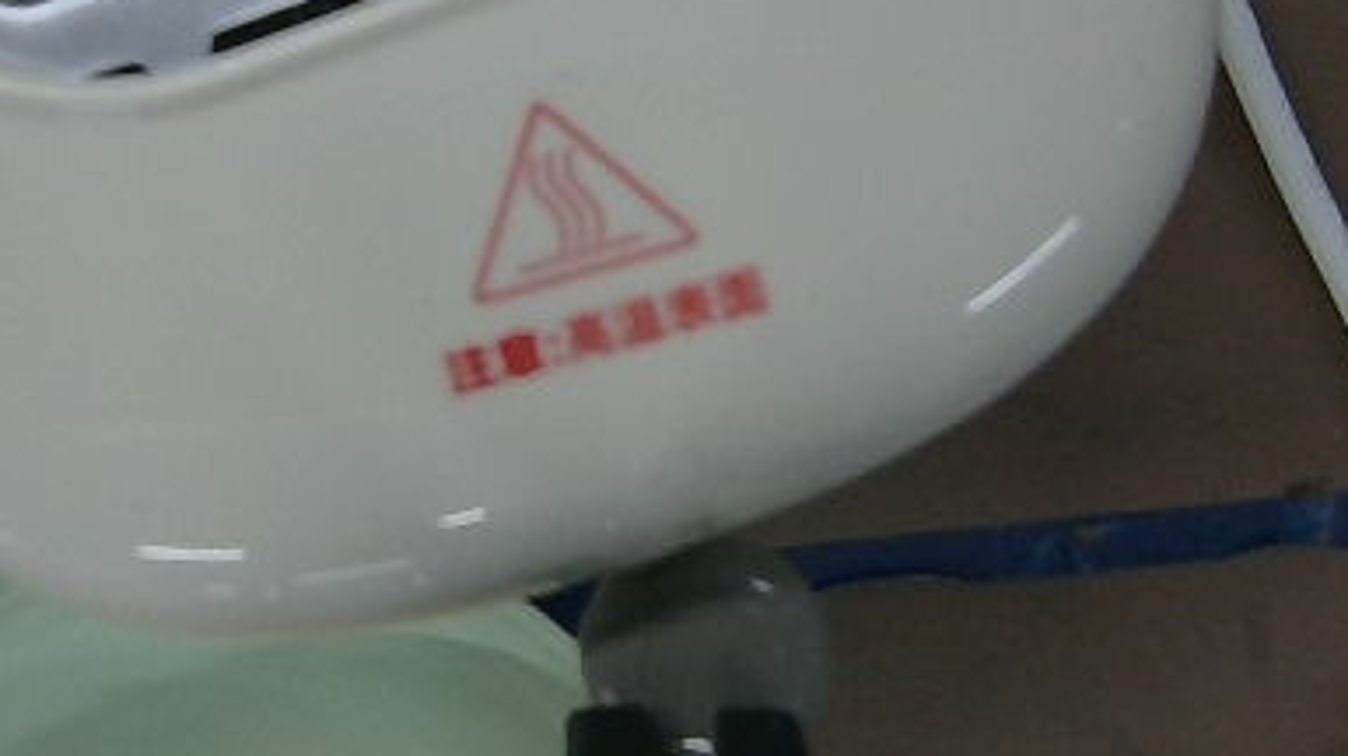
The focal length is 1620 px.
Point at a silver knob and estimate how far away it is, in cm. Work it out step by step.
Position in the image: (688, 621)
Endpoints: (624, 702), (808, 588)
Size in the image = √((808 - 624)² + (702 - 588)²) = 216 px
Real size ≈ 2.1 cm
Distance from the camera = focal length · real size / size in the image = 1620 · 2.1 / 216 = 15.8 cm
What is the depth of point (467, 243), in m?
0.125
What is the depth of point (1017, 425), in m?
0.279
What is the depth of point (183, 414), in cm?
12.8
